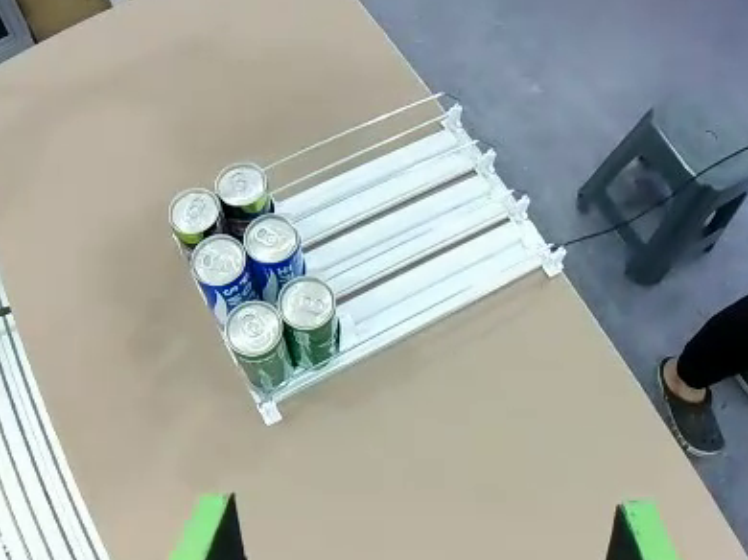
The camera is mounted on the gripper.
### Checking: how far is the green can near (305, 303) from the rack near (411, 233)? Report lengths in meters.
Around 0.225 m.

### Looking at the green can near (305, 303), how wide is it? Report lengths in meters.
Looks like 0.044 m.

### For my depth test, please say which of the rack near (411, 233) and the blue-white can near (271, 238) is the farther object.
It would be the rack.

